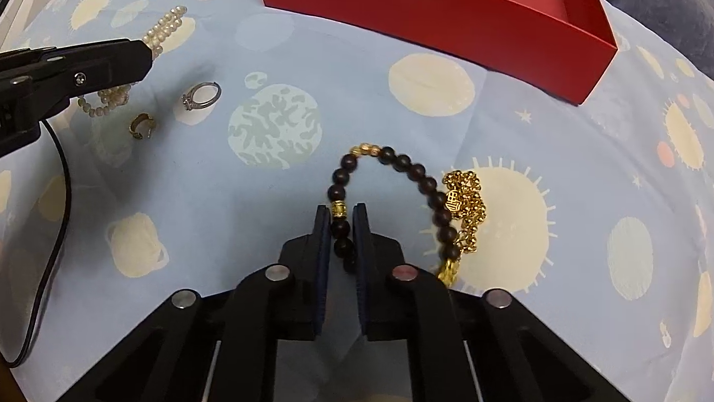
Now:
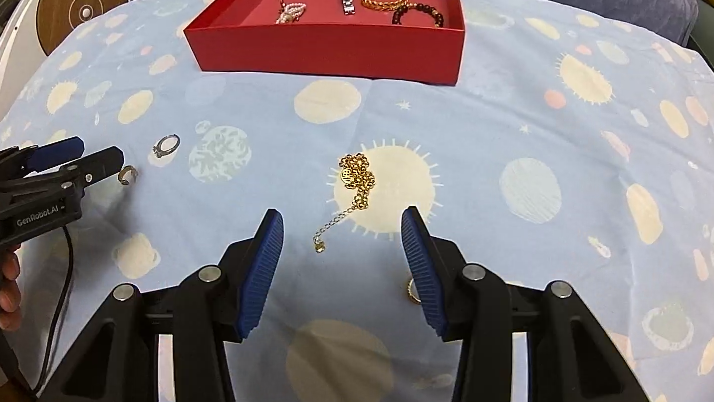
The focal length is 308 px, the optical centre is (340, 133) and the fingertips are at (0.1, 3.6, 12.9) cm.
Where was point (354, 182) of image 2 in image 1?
[461, 211]
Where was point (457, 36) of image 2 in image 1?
[600, 46]
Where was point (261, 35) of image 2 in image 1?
out of view
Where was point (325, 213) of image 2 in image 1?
[415, 249]
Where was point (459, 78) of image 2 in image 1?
[587, 98]
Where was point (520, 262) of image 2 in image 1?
[605, 340]
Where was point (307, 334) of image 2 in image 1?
out of view
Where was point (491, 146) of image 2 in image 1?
[608, 195]
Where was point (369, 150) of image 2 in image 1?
[483, 169]
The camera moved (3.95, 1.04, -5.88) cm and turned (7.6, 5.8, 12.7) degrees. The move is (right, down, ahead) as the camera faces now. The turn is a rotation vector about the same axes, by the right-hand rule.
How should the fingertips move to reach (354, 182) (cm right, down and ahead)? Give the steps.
Same point in image 1: (461, 211)
Lens distortion: too large to triangulate
Depth: about 18.3 cm
Right of the camera = (x - centre x) * depth / focal length = (354 - 340) * 18.3 / 308 = 0.8 cm
Down from the camera = (y - centre y) * depth / focal length = (182 - 133) * 18.3 / 308 = 2.9 cm
From the fingertips = (right, down, depth) - fingertips = (0.8, 2.9, 18.3) - (0.1, 3.6, 12.9) = (0.7, -0.7, 5.4) cm
Is that point where the fingertips would close? no
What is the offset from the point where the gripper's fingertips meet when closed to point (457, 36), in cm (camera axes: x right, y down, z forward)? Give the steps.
Same point in image 1: (600, 46)
Lens distortion: too large to triangulate
Depth: about 19.2 cm
Right of the camera: about 8.0 cm
Down from the camera: about -6.7 cm
From the fingertips = (right, down, depth) - fingertips = (8.0, -6.7, 19.2) - (0.1, 3.6, 12.9) = (7.9, -10.3, 6.3) cm
Is that point where the fingertips would close? no
